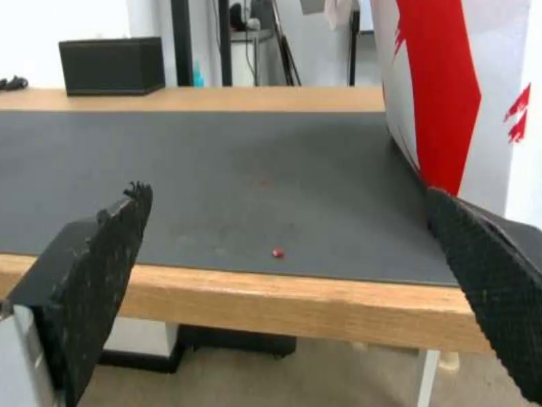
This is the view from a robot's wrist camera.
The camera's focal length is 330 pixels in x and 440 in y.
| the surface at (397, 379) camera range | 45.3 in. |
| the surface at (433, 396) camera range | 42.2 in. |
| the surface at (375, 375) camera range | 45.6 in. |
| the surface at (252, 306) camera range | 9.1 in. |
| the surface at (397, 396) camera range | 43.3 in. |
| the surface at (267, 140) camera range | 18.1 in. |
